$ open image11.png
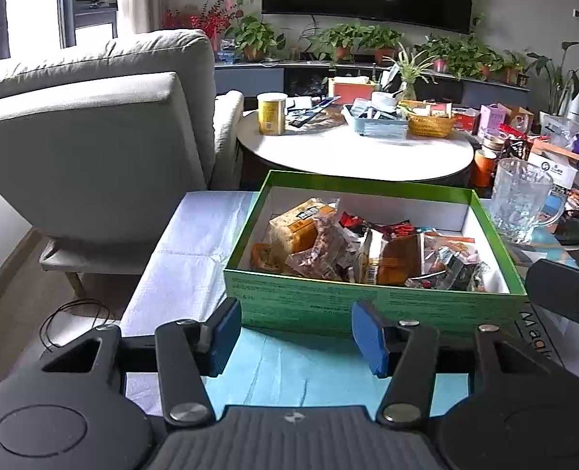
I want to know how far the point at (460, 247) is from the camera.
40.1 centimeters.
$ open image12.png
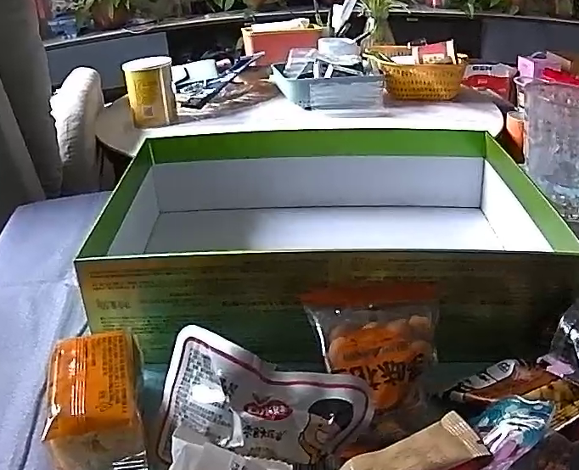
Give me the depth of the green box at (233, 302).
33.2 centimeters.
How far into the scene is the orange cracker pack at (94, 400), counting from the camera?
26.9 centimeters.
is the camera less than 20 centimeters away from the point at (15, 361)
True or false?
False.
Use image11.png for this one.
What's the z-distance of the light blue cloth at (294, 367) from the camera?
30.6 centimeters.
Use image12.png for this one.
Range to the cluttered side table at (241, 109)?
115.7 centimeters.
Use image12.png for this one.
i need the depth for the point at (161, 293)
32.9 centimeters.
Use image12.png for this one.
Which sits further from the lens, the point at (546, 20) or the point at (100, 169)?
The point at (546, 20).
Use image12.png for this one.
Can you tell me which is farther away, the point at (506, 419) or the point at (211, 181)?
The point at (211, 181).
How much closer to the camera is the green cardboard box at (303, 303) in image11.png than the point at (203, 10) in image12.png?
227.5 centimeters.
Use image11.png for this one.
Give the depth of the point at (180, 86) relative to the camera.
58.3 centimeters.
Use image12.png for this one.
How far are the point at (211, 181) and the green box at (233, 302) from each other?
20.7 centimeters.
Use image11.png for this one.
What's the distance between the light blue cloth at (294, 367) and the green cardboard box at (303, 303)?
5.8 centimeters.
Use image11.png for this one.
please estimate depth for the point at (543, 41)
226.3 centimeters.
